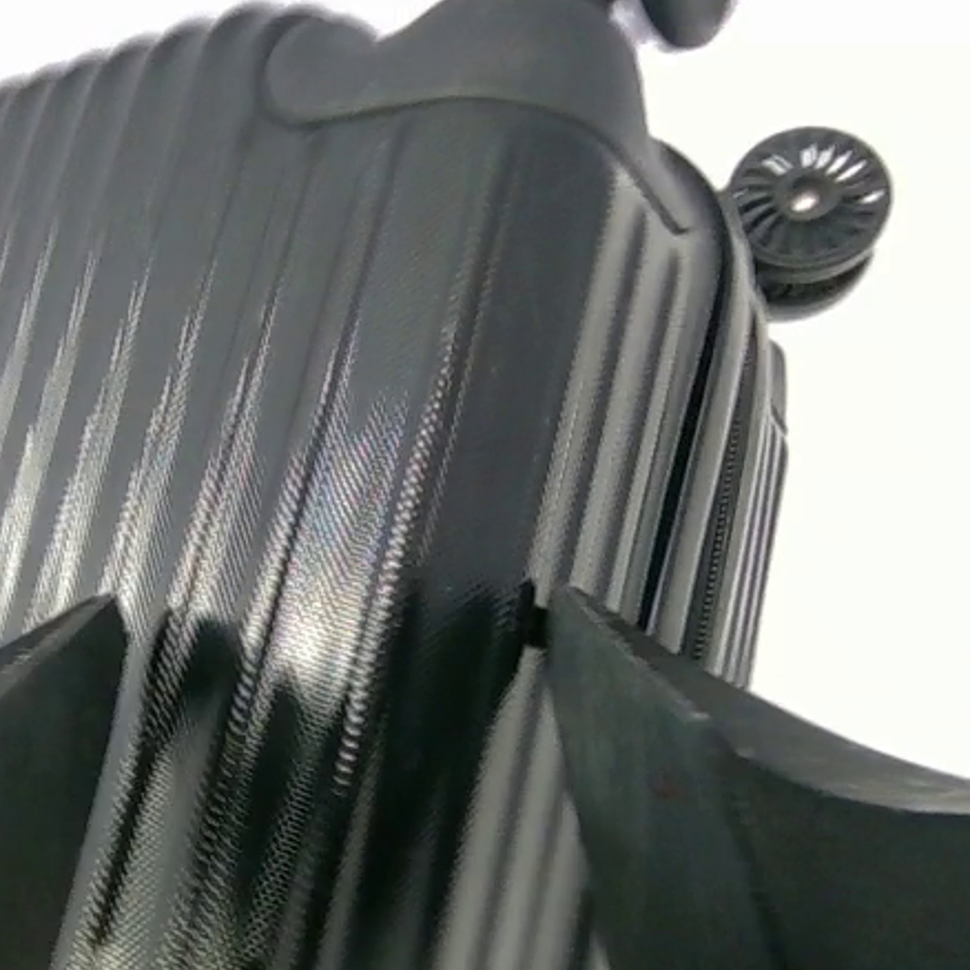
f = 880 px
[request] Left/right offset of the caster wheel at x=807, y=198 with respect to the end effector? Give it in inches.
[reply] 6.2 right
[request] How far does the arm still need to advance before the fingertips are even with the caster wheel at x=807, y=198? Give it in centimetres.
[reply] 18.5
